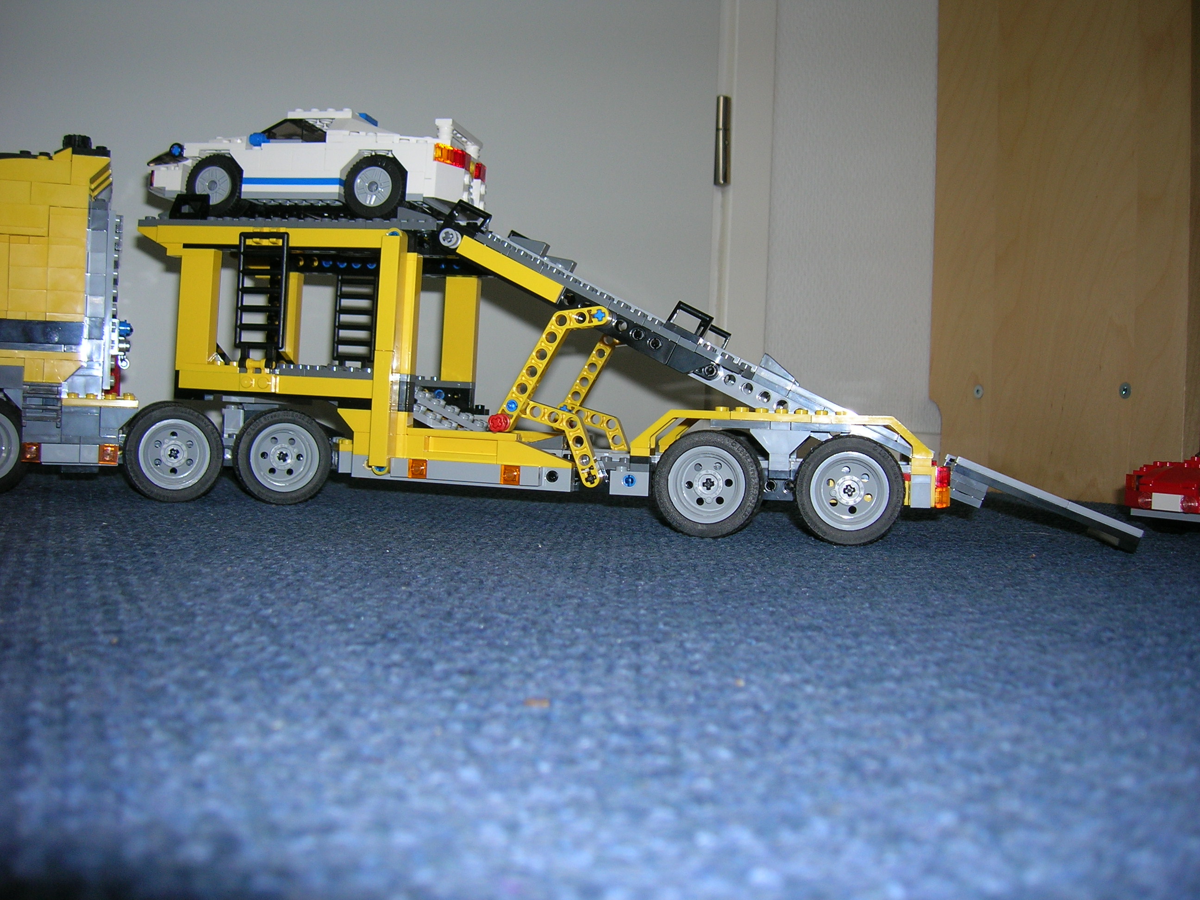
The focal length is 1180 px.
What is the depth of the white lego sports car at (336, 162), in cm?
55.5
